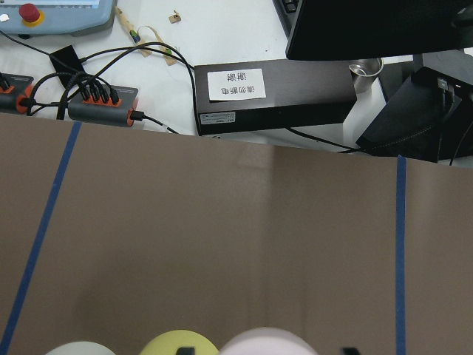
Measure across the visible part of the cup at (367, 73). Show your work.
True size ≈ 4.5 cm
Endpoints: (352, 78), (381, 70)
Size in the image = √((381 − 352)² + (78 − 70)²) = 30 px
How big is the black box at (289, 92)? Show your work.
True size ≈ 22.3 cm
Endpoints: (197, 100), (353, 88)
Size in the image = √((353 − 197)² + (100 − 88)²) = 156 px
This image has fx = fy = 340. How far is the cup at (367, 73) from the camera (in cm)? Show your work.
Distance = focal length × true size / size in the image = 340 × 4.5 / 30 = 51.0 cm
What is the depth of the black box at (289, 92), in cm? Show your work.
Distance = focal length × true size / size in the image = 340 × 22.3 / 156 = 48.6 cm
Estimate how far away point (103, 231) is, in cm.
38.4
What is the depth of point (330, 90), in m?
0.488
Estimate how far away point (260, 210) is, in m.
0.393
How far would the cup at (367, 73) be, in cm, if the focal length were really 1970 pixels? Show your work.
Distance = focal length × true size / size in the image = 1970 × 4.5 / 30 = 295.5 cm
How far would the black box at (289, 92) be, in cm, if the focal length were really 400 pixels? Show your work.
Distance = focal length × true size / size in the image = 400 × 22.3 / 156 = 57.2 cm
